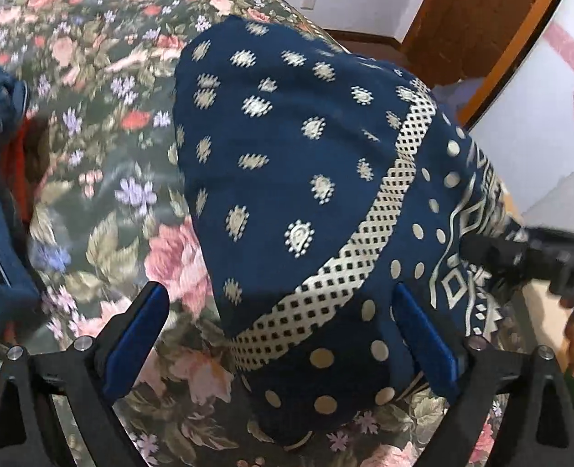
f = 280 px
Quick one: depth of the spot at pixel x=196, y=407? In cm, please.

11.9

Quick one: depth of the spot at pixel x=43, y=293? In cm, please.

11.1

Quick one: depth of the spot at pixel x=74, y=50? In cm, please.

23.1

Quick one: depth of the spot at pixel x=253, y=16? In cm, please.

31.4

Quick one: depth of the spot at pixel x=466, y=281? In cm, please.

14.2

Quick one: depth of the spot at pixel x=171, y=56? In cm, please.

18.7

